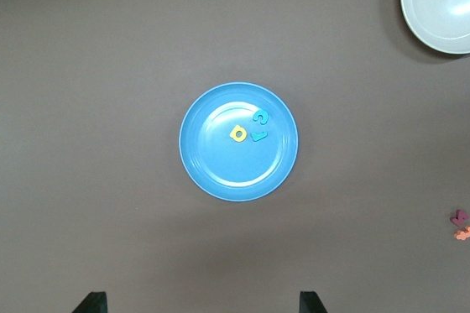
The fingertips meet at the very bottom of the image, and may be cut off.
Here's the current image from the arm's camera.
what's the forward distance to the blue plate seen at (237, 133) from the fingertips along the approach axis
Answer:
40.2cm
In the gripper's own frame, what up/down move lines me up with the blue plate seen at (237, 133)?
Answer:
up 9.9cm
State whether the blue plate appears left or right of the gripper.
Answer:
right
